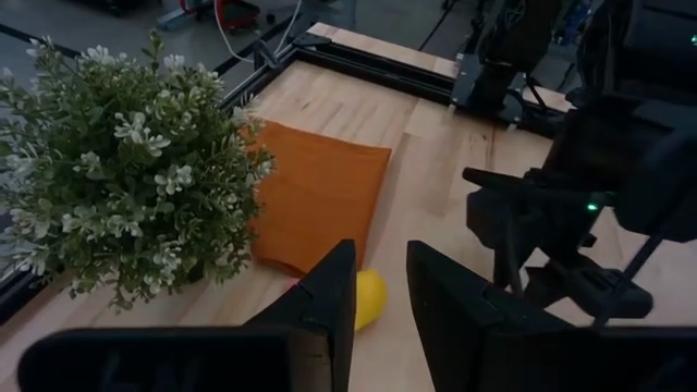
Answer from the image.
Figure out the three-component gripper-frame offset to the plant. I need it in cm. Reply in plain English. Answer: 13.8 centimeters to the left, 0.4 centimeters up and 10.6 centimeters forward, gripper frame.
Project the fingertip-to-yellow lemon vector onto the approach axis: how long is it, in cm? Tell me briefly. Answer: 18.8 centimeters in the pointing direction.
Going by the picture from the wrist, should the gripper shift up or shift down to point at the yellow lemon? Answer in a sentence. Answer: Nudge it down.
